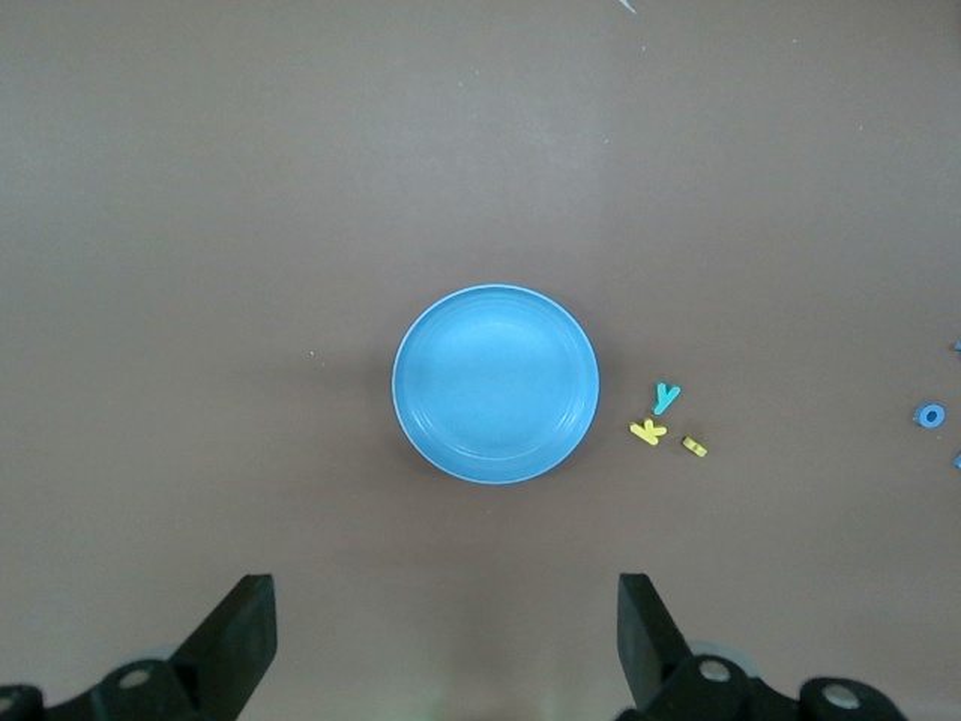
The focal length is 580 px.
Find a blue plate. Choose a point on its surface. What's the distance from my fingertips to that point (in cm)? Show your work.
Where the fingertips would meet: pixel (448, 587), depth ≈ 16.4 cm
Blue plate: pixel (496, 367), depth ≈ 57.4 cm
Forward = object depth − fingertip depth = 57.4 − 16.4 = 41.0 cm
Right of the fingertips ≈ 2.1 cm
Down from the fingertips ≈ -6.2 cm
Distance = √(forward² + right² + down²) = √(41.0² + 2.1² + (-6.2)²) = 41.5 cm
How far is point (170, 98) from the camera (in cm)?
52.2
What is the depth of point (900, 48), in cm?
52.0
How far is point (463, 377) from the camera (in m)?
0.57
